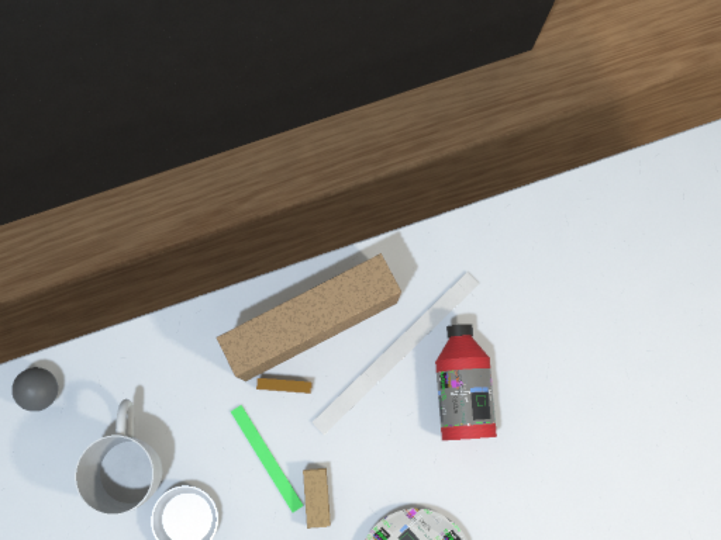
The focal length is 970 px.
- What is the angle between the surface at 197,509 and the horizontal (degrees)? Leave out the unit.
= 0
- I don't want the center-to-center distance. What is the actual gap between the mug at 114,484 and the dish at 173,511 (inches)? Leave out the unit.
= 0.3
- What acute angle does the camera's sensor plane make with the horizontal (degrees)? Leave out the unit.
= 9
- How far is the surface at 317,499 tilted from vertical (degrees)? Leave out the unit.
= 90
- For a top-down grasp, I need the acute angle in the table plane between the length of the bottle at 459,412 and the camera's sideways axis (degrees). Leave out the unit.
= 86
